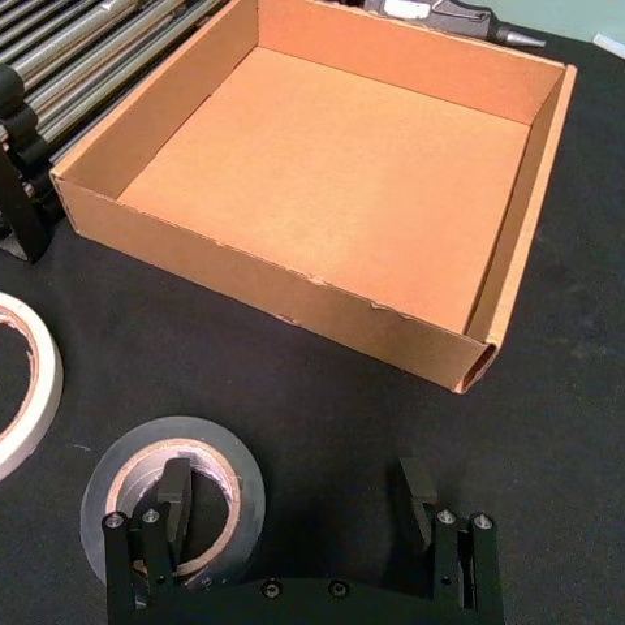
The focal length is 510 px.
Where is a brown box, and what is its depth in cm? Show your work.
Position in the image: (287, 304)
Edges: (112, 110), (533, 235)
Size in pixels = sqrt((533 - 112)**2 + (235 - 110)**2) = 439 px
Physical size ~ 20.2 cm
Depth = focal length * physical size / size in pixels = 510 * 20.2 / 439 = 23.5 cm
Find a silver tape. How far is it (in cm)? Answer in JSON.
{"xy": [245, 461], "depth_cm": 18.0}
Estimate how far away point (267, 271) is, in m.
0.20
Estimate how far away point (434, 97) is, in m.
0.32
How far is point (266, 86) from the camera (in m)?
0.33
